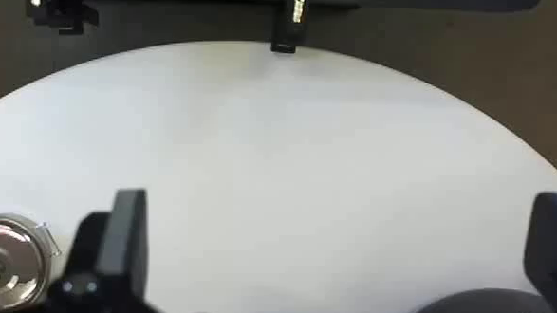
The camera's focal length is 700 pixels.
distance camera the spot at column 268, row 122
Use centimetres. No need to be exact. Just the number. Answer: 67
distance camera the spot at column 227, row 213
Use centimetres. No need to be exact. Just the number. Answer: 68
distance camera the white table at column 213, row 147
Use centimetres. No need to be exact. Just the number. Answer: 67
